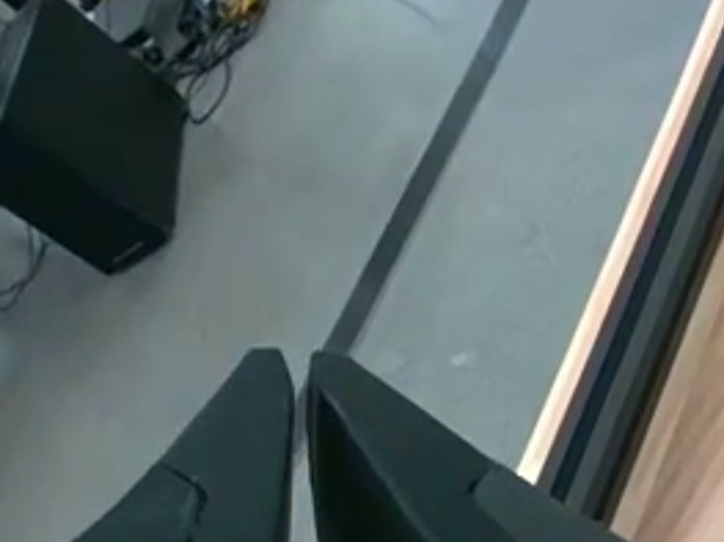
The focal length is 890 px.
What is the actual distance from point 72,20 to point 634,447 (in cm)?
238.2

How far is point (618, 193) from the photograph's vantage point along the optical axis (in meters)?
1.552

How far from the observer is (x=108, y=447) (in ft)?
6.705

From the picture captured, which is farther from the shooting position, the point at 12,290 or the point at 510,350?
the point at 12,290

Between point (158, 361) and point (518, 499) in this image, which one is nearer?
point (518, 499)

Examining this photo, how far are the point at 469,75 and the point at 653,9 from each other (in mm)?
388

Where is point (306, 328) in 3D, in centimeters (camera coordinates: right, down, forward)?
(-12.0, 11.7, 183.9)

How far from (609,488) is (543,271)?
1253 mm

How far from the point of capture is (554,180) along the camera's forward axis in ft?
5.416

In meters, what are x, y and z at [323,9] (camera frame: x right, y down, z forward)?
(-0.116, -0.736, 2.494)

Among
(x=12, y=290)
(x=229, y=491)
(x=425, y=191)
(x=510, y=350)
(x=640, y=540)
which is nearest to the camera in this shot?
(x=229, y=491)

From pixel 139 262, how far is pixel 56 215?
0.884 feet

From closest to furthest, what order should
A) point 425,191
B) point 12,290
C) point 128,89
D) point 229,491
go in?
point 229,491
point 425,191
point 128,89
point 12,290

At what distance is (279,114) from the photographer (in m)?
2.349

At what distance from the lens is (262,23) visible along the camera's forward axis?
8.776 feet

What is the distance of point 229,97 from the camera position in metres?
2.561

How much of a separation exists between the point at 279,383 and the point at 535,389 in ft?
4.560

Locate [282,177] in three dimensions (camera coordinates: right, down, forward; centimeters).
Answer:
(-20.3, -23.0, 218.3)

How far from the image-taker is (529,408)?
56.36 inches

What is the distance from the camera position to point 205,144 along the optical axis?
2.508 metres

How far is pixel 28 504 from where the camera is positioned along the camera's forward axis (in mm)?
2123

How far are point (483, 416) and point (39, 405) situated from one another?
1.379m

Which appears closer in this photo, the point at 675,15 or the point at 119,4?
the point at 675,15
